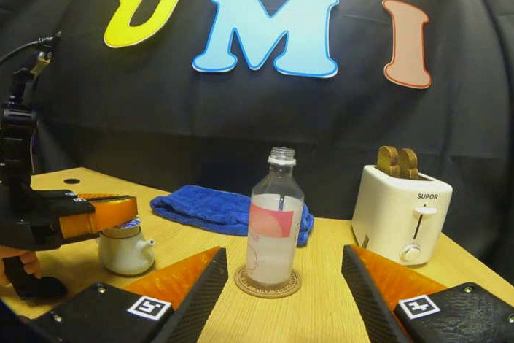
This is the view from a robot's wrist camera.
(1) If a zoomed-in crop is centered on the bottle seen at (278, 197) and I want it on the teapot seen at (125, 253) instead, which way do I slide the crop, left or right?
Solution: Left.
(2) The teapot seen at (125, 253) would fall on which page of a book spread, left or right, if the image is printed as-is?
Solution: Left.
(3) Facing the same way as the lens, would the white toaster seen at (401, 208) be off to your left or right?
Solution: Right.
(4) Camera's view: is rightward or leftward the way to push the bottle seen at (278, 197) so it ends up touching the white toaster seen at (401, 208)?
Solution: Rightward.
